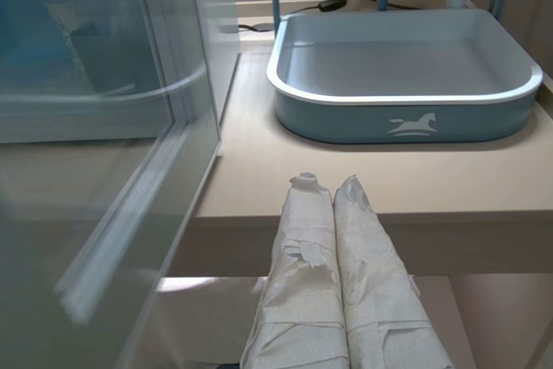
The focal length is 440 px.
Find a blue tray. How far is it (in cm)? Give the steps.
Pixel: (406, 114)
Edge pixels: (269, 80), (541, 72)
Apparent size = √((541 - 269)² + (80 - 72)²) = 272 px
Real size ≈ 33.5 cm
Depth = focal length × real size / apparent size = 440 × 33.5 / 272 = 54.2 cm
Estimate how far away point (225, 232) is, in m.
0.462
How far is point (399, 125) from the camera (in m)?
0.519
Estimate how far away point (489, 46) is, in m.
0.685
